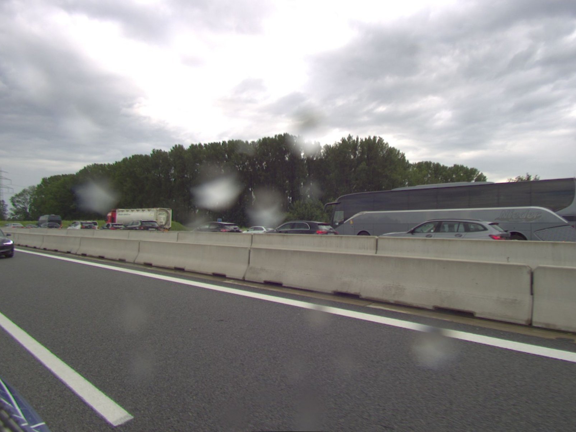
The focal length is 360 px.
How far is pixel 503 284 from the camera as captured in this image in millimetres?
5241

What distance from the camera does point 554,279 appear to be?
483 centimetres

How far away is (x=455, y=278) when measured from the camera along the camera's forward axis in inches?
222

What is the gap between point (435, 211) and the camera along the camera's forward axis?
64.4ft

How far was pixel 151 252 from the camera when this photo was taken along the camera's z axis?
40.5 feet

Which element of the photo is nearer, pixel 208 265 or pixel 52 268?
pixel 208 265

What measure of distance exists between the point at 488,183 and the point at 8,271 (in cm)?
2023

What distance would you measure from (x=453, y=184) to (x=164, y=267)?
15.3m

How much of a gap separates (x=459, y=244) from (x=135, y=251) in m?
10.8

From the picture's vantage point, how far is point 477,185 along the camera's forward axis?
18346 millimetres

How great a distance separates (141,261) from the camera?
1263 cm

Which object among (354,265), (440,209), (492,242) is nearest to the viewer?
(354,265)

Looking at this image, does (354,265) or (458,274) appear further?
(354,265)

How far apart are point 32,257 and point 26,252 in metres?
4.26

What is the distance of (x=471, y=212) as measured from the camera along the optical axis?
60.3ft

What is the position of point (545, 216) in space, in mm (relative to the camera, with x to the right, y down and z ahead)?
(11794, 9, 16249)

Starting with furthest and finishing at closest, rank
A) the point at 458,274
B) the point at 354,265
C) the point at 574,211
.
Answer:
1. the point at 574,211
2. the point at 354,265
3. the point at 458,274

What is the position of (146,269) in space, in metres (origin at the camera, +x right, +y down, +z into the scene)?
(-4.55, 1.67, 11.61)

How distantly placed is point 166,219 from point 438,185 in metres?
39.1

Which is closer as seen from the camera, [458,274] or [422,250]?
[458,274]

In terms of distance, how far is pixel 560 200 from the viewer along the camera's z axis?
1595 centimetres

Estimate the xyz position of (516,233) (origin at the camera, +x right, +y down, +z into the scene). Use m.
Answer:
(10.87, 0.80, 16.90)

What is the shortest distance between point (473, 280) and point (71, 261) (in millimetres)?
14201
